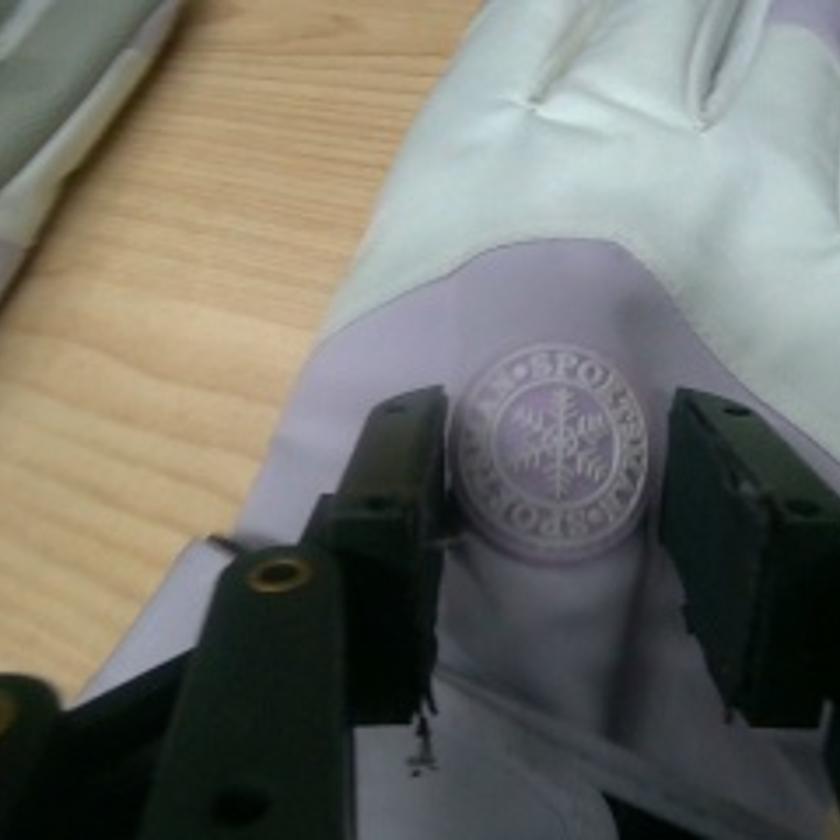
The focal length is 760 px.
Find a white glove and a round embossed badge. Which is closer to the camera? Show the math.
White glove: pixel (698, 239), depth ≈ 13.1 cm
Round embossed badge: pixel (547, 428), depth ≈ 9.8 cm
Compare the depths: 9.8 < 13.1
Answer: round embossed badge
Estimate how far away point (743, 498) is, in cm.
7.5
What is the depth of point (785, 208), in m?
0.14
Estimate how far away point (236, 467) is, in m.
0.15
